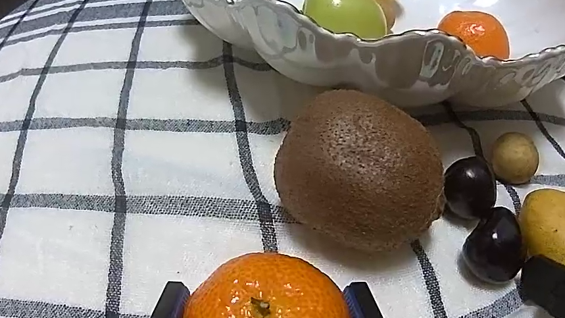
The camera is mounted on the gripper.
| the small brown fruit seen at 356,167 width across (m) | 0.062 |
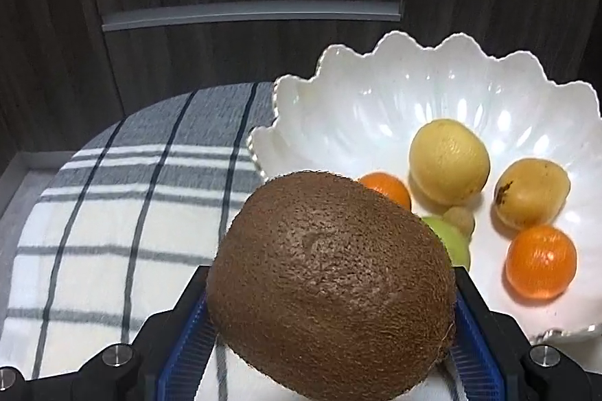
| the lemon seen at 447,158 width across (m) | 0.051 |
